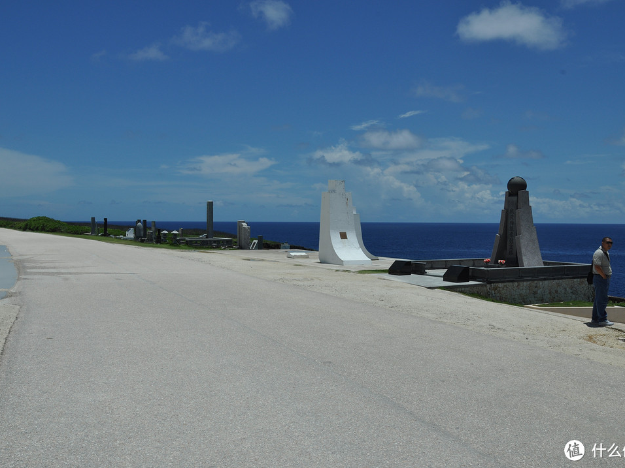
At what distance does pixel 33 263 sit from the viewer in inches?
763

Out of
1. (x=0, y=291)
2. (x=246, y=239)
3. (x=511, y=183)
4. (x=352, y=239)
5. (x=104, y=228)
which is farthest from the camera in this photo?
(x=104, y=228)

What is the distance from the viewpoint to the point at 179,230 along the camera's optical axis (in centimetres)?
4468

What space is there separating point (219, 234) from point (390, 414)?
60784 millimetres

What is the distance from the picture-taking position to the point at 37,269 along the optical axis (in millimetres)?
17246

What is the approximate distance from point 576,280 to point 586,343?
10.2 m

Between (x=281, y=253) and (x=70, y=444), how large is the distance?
26920 mm

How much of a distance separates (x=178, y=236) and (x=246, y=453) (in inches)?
1371

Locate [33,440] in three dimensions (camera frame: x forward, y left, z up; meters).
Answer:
(3.90, 2.03, -1.51)

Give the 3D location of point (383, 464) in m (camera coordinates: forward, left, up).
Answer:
(3.58, -0.48, -1.56)

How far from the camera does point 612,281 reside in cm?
4596

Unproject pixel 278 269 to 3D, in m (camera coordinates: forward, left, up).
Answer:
(19.35, 1.23, -1.29)

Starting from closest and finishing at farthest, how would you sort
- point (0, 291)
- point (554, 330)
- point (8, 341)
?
1. point (8, 341)
2. point (554, 330)
3. point (0, 291)

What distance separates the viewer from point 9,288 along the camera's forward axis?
1264 centimetres

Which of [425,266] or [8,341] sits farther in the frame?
[425,266]

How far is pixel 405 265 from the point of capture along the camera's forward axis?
698 inches

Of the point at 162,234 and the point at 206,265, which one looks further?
the point at 162,234

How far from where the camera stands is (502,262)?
18.1 m

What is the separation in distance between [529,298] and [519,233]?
2447 mm

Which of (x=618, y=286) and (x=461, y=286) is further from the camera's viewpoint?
(x=618, y=286)

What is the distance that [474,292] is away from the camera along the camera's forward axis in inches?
596

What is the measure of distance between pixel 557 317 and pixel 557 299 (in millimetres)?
6850

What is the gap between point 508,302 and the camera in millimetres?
15620
